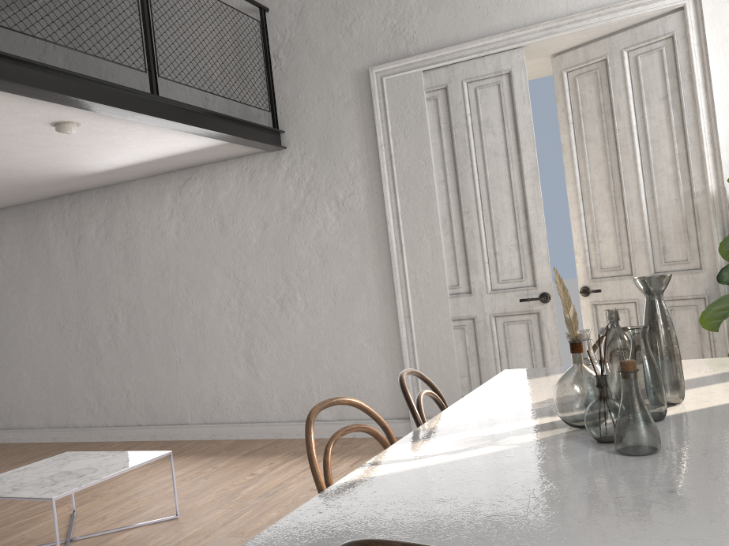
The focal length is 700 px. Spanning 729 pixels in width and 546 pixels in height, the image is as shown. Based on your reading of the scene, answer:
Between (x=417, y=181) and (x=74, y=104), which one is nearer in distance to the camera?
(x=74, y=104)

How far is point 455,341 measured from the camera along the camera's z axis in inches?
212

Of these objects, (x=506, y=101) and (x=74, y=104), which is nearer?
(x=74, y=104)

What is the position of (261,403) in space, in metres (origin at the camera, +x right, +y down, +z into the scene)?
(-0.90, 1.14, 6.12)

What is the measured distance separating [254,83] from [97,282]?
2671 millimetres

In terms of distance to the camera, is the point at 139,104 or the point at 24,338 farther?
the point at 24,338

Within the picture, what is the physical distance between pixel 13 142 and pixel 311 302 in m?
2.50

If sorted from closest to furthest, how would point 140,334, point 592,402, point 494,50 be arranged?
point 592,402
point 494,50
point 140,334

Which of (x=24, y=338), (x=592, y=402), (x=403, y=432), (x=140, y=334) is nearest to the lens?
(x=592, y=402)

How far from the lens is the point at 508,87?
515cm

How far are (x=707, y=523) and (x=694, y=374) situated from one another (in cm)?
148

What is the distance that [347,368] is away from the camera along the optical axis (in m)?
5.75

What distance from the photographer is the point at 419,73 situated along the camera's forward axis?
5.39 metres

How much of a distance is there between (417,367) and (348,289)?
0.85 metres

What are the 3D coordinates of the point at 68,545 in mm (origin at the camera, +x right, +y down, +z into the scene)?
(-1606, 1480, 3814)

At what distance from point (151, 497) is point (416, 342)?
2.21m

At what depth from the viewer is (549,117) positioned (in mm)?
43676

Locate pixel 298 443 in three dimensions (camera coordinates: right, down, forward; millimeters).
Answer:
(-536, 1398, 5734)

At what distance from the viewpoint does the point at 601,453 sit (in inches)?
64.5

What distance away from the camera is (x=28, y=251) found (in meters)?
7.27

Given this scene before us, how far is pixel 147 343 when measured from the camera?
6.64m

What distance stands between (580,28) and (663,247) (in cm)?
163

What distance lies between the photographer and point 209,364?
6338 millimetres
